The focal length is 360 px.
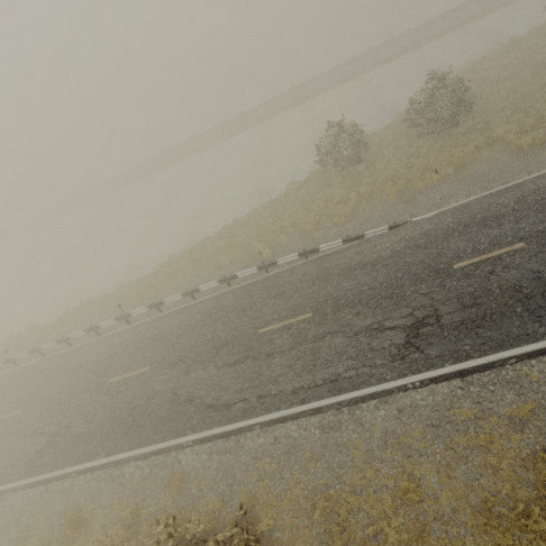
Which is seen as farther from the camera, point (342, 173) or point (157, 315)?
point (342, 173)

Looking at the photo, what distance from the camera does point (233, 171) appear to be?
3241 centimetres

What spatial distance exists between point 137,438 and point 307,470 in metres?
6.53

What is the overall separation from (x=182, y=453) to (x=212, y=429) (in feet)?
4.12

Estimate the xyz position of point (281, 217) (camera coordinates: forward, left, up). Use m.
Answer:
(20.69, -0.45, 3.21)

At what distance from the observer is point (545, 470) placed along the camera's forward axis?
786 cm

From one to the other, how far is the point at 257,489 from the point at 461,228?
37.6 ft

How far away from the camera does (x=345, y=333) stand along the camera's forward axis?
12.4 metres

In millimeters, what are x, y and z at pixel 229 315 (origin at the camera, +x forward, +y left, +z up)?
(15757, 1925, -1841)

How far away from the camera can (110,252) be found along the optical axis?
30.5m

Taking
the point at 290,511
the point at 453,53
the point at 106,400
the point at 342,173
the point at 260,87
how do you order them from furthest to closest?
the point at 260,87 > the point at 453,53 > the point at 342,173 > the point at 106,400 > the point at 290,511

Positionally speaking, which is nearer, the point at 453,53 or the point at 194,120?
the point at 453,53

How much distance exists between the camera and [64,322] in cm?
2228

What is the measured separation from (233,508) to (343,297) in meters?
7.71

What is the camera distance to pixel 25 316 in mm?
27753

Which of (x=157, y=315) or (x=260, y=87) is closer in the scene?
(x=157, y=315)

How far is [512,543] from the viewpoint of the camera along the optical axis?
23.1ft

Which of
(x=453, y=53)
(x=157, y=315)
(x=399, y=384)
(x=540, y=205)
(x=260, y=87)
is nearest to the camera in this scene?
(x=399, y=384)
